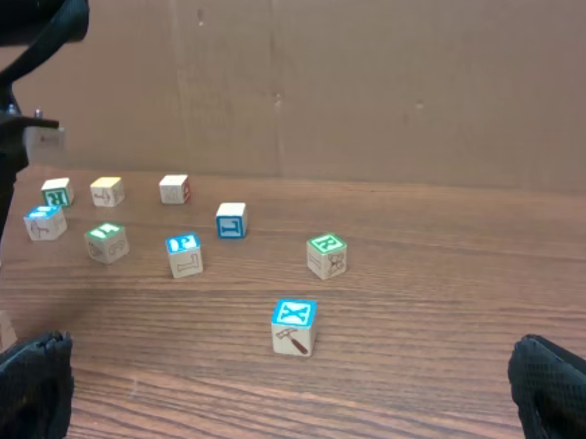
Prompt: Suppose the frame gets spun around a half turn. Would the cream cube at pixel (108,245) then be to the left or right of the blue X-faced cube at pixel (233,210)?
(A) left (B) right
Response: B

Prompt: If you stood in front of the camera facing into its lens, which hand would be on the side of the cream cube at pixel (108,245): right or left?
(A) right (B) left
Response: A

